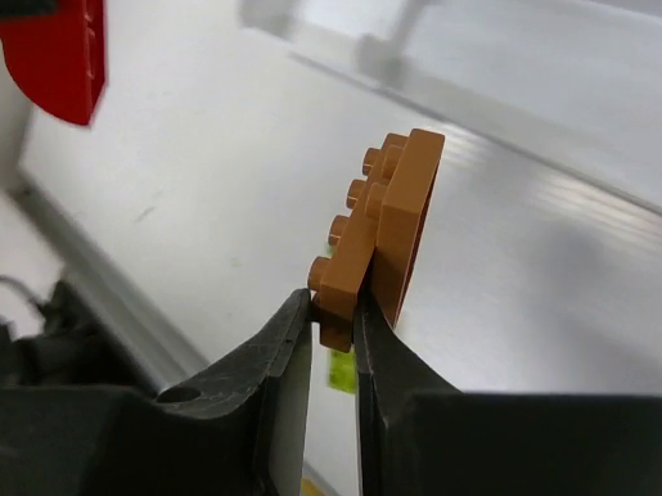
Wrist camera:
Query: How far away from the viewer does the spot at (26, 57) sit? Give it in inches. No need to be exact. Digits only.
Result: 5
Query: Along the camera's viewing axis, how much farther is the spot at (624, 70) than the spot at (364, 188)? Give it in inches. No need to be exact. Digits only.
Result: 3
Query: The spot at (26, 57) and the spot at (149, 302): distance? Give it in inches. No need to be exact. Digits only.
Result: 14
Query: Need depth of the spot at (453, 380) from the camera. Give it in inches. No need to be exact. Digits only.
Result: 11
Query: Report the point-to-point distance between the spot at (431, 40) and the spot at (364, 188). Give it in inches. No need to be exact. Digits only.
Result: 7
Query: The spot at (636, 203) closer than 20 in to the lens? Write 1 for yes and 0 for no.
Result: 1
